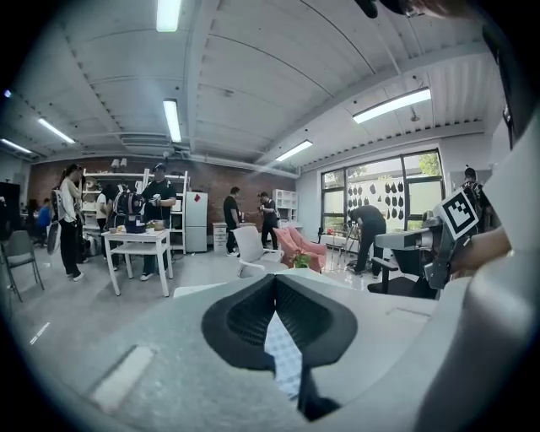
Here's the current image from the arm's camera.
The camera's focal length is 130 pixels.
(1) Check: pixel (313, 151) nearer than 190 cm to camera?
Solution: No.
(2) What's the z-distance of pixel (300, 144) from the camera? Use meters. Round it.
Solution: 2.48 m.
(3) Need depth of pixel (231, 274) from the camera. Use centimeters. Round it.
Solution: 200 cm.
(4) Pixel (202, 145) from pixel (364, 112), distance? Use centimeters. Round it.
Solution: 370 cm.
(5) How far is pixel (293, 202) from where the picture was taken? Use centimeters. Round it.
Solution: 484 cm.
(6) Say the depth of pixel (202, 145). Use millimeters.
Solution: 3012 mm.
